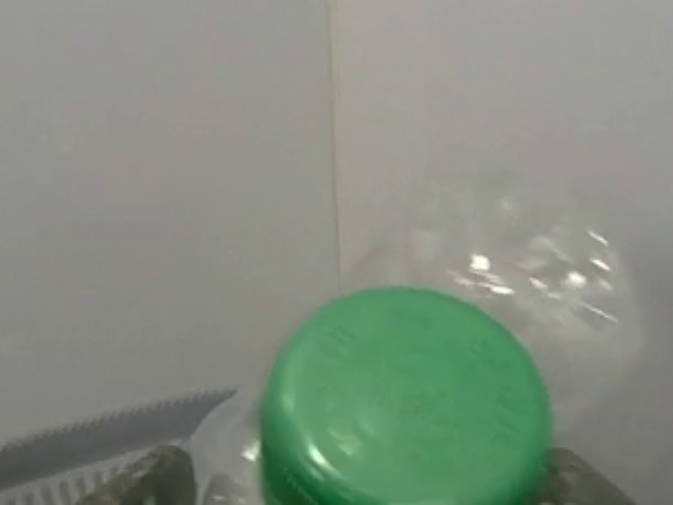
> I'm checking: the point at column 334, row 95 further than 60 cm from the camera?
no
